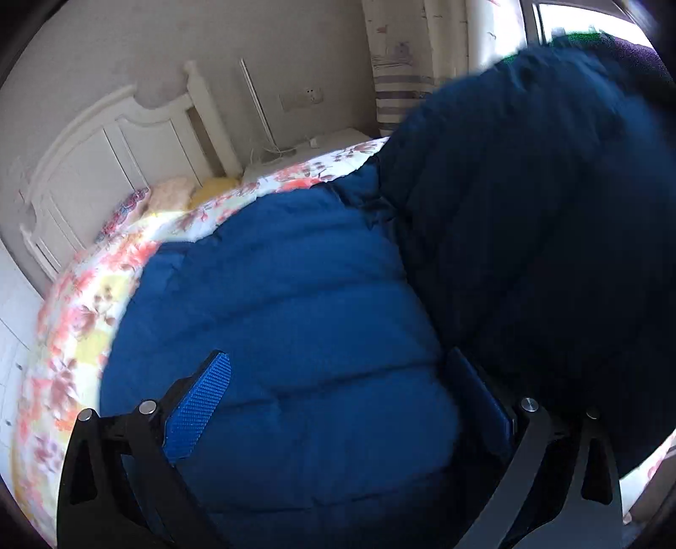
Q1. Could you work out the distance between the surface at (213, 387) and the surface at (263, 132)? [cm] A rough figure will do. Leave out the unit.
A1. 118

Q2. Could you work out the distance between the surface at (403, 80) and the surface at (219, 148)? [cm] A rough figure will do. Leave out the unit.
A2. 80

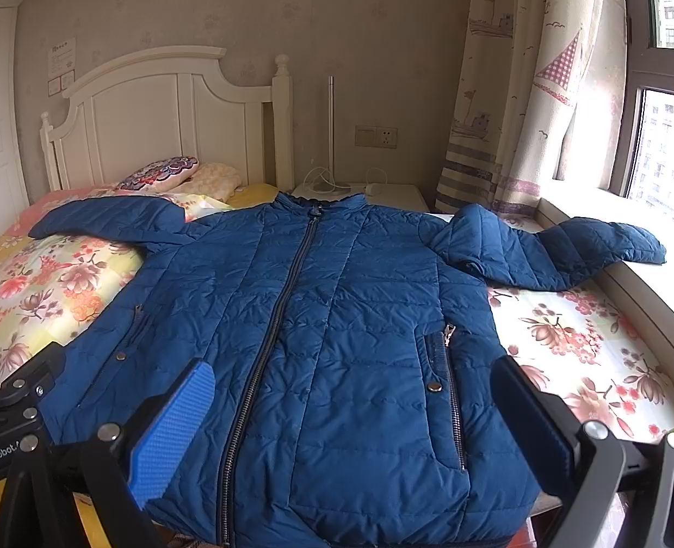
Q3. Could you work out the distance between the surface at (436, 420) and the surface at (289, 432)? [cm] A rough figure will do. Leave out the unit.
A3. 13

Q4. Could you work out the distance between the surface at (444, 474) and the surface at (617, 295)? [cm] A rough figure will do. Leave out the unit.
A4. 46

